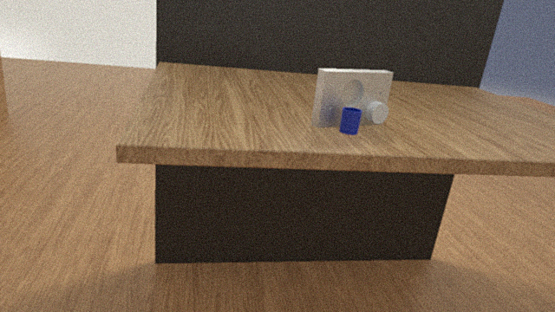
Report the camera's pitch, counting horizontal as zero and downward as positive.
Roughly 21 degrees
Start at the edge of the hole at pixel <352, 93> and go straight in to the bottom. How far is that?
Roughly 11 mm
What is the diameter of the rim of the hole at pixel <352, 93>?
Roughly 53 mm
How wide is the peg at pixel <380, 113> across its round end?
Roughly 41 mm
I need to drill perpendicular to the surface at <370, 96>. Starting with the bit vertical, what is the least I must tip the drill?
Roughly 89 degrees
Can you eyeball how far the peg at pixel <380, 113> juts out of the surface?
Roughly 20 mm
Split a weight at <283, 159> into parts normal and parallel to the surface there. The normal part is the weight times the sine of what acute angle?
Roughly 0 degrees
